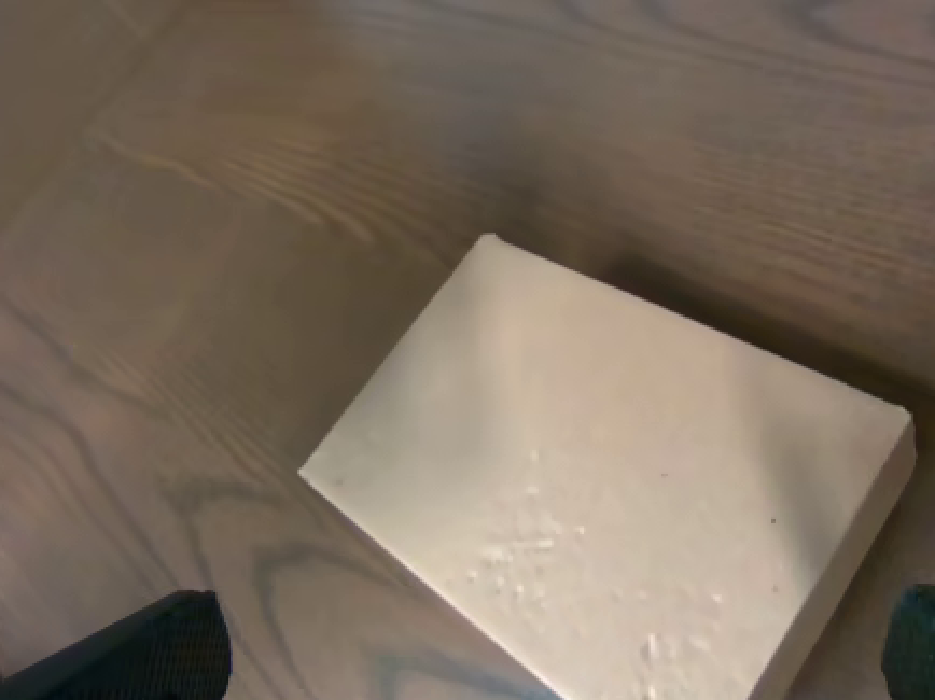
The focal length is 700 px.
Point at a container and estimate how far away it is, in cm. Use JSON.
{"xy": [619, 548], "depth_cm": 23.2}
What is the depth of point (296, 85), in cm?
63.7
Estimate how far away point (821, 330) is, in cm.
34.7
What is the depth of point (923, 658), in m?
0.085
